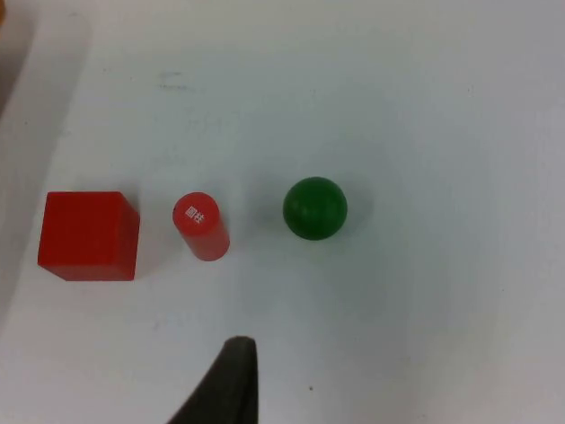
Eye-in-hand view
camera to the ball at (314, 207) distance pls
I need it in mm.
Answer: approx. 364 mm
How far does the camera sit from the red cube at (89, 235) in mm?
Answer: approx. 349 mm
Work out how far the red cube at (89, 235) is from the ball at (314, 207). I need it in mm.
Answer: approx. 146 mm
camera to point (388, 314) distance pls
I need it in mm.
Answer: approx. 375 mm
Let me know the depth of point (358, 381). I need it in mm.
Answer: approx. 361 mm
